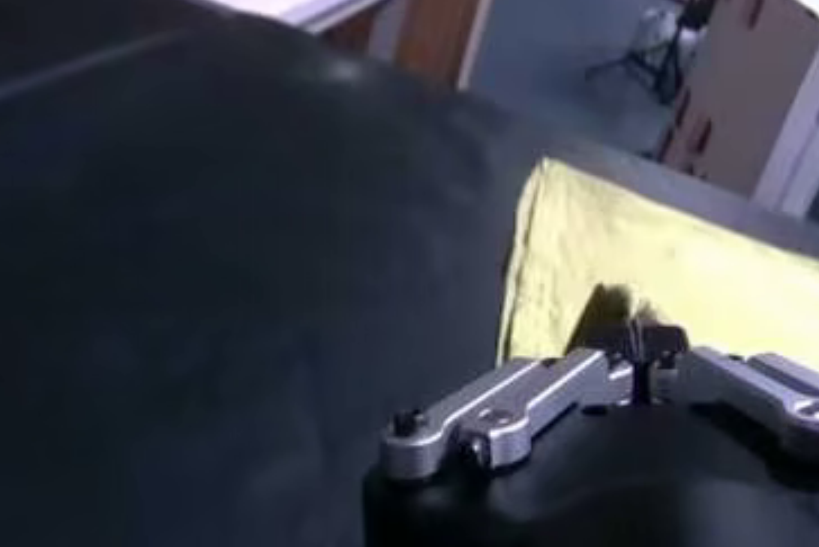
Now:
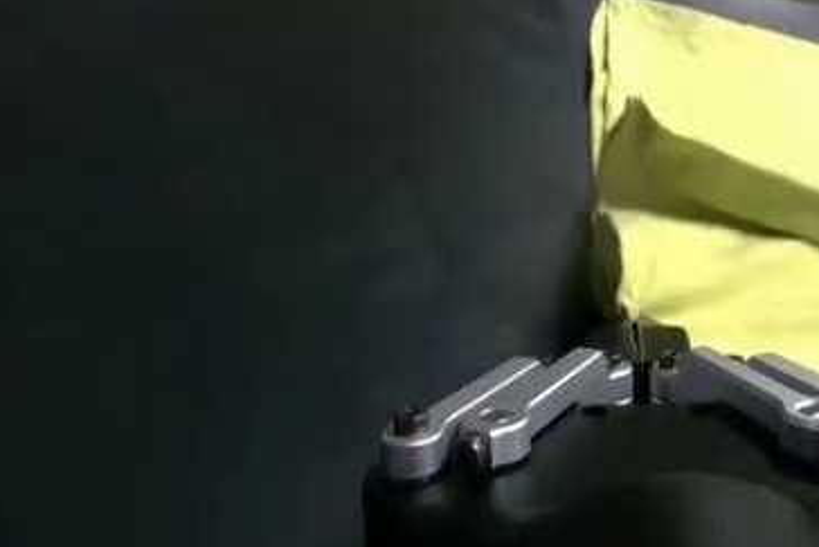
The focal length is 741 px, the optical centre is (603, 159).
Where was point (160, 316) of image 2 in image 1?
[43, 495]
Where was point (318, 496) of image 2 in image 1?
out of view
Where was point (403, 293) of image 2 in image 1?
[282, 484]
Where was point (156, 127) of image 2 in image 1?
[78, 282]
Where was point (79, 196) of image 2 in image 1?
out of view
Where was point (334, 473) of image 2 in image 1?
out of view
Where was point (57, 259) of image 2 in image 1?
out of view
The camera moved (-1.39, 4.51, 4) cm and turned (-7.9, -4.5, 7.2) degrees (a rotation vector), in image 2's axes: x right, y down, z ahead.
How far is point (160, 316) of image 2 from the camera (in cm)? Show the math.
Match in image 1: (43, 495)
Lens distortion: small
Corrected for the turn = (43, 495) rotated by (7.9, 4.5, -7.2) degrees = (191, 421)
Disparity in y = 421 - 316 = 105 px
Pixels from centre = 421 - 159 = 262 px
Depth = (focal length × move down - pixels from centre × move ahead) / disparity = (741 × 4.51 - 262 × 4) / 105 = (3341.91 - 1048) / 105 = 2293.91 / 105 = 21.8 cm
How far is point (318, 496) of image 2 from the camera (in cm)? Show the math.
Match in image 1: out of view, so can't triangulate
Depth by eye ≈ 17.6 cm
